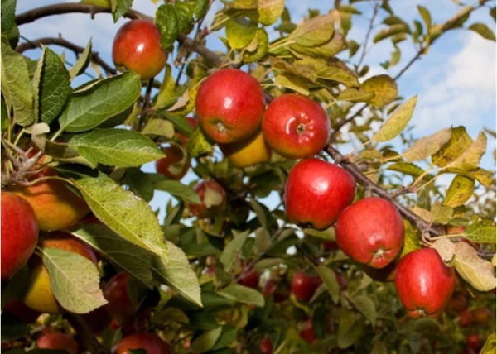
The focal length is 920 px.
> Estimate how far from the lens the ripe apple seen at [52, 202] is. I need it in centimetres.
About 80.6 centimetres.
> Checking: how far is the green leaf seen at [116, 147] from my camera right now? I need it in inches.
The depth is 30.0 inches.
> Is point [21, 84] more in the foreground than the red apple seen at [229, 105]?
yes
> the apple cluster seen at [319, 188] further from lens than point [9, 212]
yes
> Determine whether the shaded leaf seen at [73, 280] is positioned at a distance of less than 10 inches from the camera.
no
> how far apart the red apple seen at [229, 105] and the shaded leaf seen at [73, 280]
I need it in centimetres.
roughly 24.1 centimetres
